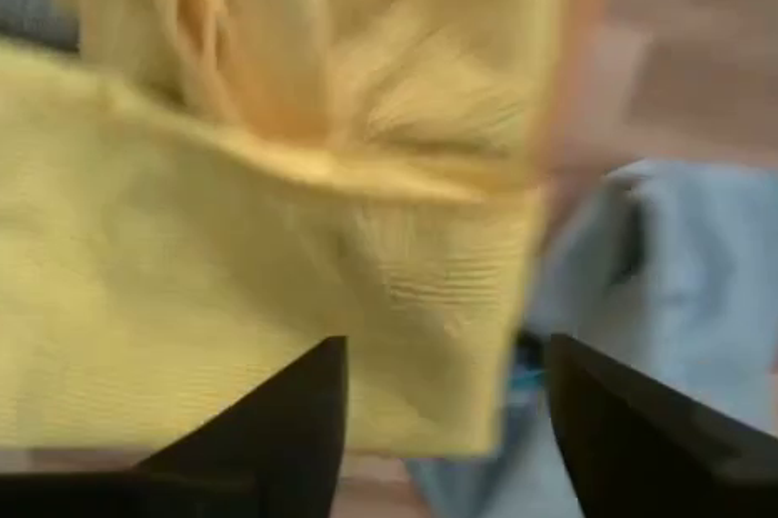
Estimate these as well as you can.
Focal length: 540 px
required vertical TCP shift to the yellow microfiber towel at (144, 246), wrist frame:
up: 0.7 cm
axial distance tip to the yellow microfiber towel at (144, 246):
4.9 cm
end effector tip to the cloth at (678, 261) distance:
13.9 cm
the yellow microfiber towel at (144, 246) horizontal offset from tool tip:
left: 8.2 cm
